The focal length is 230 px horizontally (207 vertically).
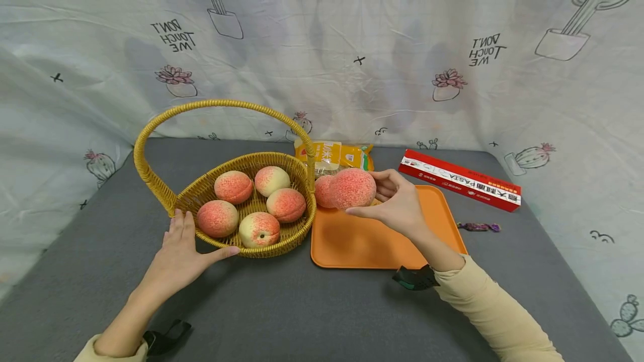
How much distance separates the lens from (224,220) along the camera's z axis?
0.421m

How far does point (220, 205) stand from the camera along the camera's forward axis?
430 mm

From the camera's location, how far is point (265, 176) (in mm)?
479

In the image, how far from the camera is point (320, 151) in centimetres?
59.0

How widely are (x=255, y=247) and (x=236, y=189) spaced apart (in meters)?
0.138

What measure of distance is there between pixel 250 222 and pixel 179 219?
0.117 metres

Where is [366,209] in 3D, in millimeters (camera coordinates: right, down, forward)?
(58, 45, 326)

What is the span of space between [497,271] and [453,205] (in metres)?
0.162

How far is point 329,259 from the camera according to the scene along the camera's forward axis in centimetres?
44.6

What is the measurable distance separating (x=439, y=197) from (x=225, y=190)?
1.567ft

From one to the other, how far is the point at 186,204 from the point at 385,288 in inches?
16.25

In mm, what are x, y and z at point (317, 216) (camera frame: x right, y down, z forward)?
(-17, 87, 513)

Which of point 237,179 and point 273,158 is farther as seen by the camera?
point 273,158

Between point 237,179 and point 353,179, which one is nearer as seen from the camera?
point 353,179

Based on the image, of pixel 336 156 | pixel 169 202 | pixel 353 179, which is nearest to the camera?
pixel 353 179

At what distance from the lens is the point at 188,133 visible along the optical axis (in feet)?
2.188

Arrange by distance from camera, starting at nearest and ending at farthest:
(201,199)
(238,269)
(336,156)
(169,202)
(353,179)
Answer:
(353,179) < (169,202) < (238,269) < (201,199) < (336,156)

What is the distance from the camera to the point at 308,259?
44.7 centimetres

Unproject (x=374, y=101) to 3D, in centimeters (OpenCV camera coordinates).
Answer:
(11.7, -21.3, 56.4)

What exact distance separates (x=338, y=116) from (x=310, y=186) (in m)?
0.272

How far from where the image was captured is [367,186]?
33.7cm

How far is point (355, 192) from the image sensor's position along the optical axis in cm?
33.0

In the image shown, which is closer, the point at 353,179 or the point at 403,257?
the point at 353,179
